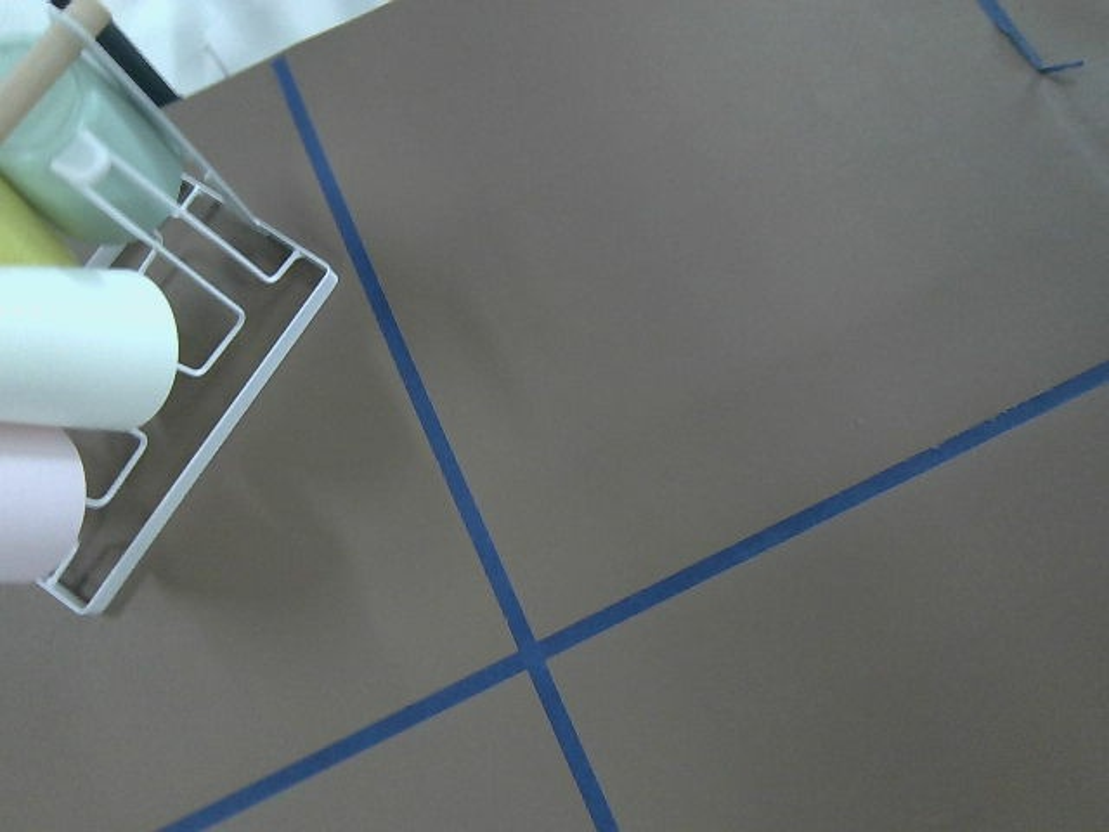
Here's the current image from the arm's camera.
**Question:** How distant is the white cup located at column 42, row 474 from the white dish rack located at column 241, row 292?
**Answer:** about 16.3 centimetres

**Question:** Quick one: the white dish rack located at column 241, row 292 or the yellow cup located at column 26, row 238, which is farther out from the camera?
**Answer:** the white dish rack

